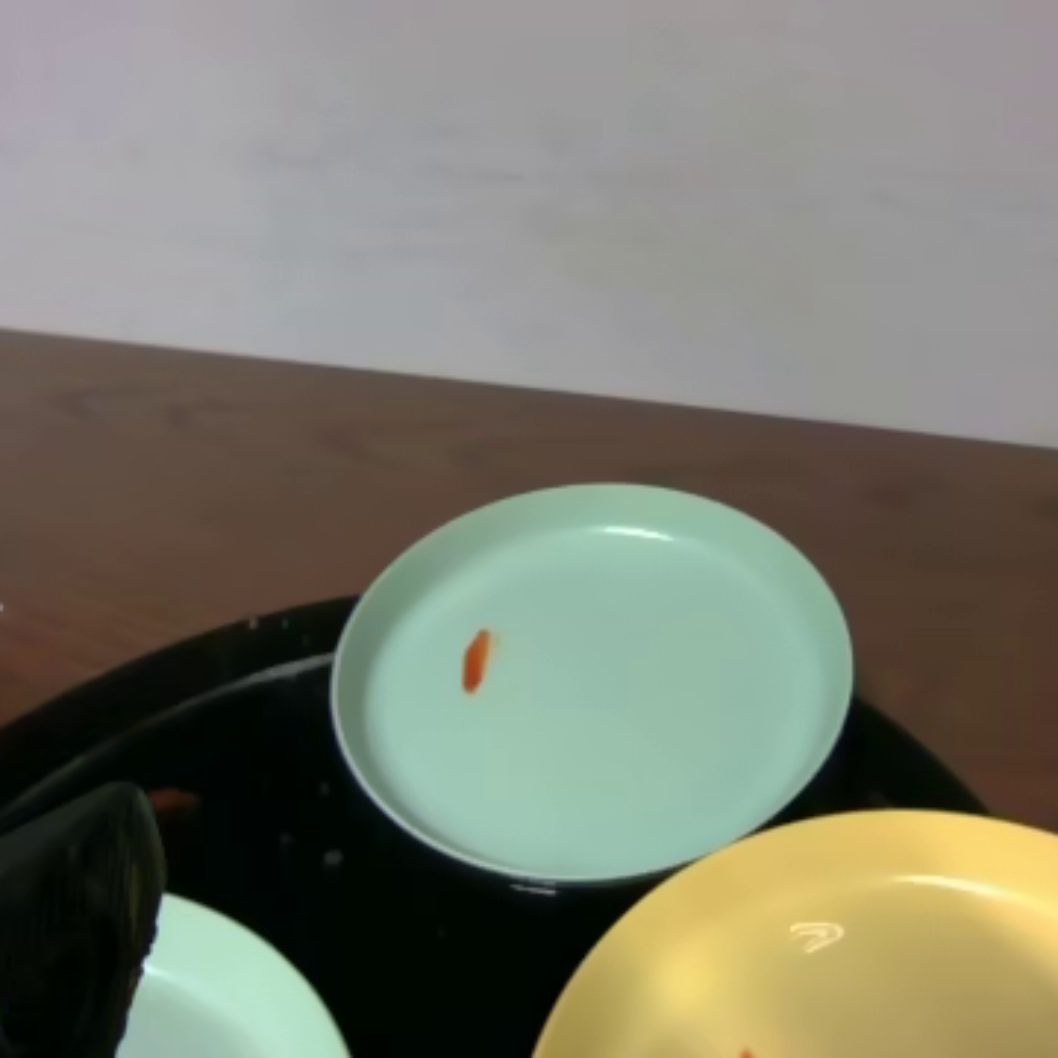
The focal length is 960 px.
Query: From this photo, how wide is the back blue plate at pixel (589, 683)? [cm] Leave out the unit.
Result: 18.3
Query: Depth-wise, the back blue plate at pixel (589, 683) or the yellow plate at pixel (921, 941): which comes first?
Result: yellow plate
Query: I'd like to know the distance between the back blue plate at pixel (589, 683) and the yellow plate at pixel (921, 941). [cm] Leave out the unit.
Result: 14.5
